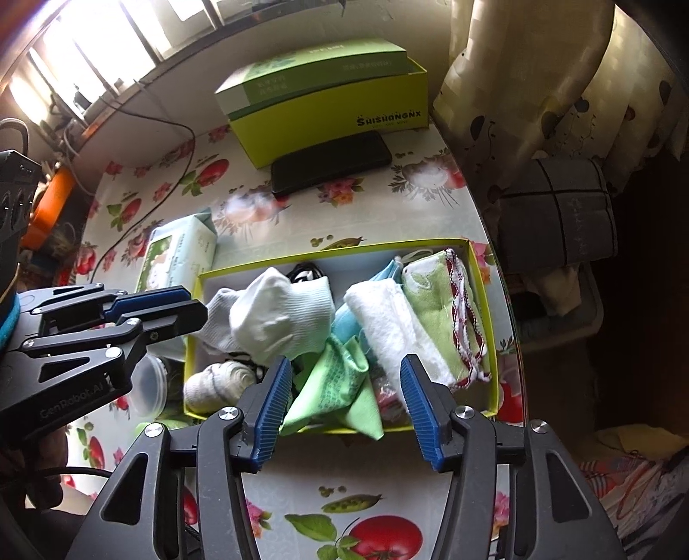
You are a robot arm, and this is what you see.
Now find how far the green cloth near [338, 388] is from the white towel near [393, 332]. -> Looks like 6.3 cm.
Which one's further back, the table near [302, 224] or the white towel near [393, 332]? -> The table is the more distant one.
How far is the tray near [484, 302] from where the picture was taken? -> I'd say 19.5 cm.
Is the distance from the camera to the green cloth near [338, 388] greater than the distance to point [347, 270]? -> no
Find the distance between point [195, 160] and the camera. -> Looks like 42.6 cm.
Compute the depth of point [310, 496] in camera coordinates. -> Point [310, 496] sits about 19.2 cm away.
